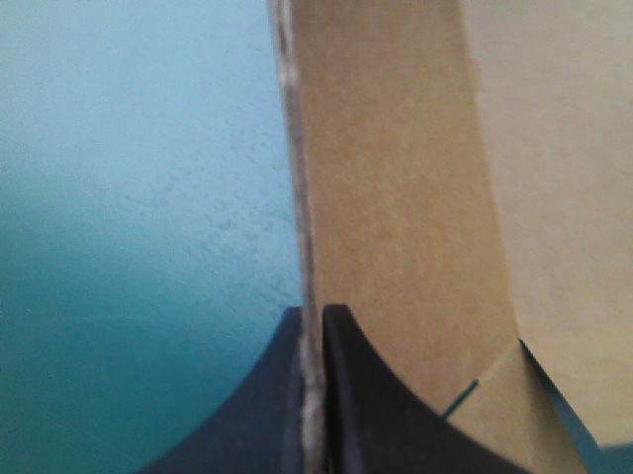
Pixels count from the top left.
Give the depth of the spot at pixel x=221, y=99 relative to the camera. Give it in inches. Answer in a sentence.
The distance between the camera and the spot at pixel x=221, y=99 comes out to 15.1 in.
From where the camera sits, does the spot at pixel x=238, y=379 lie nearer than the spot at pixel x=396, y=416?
no
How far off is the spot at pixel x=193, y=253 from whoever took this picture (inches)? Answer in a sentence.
The spot at pixel x=193, y=253 is at a depth of 14.1 in.
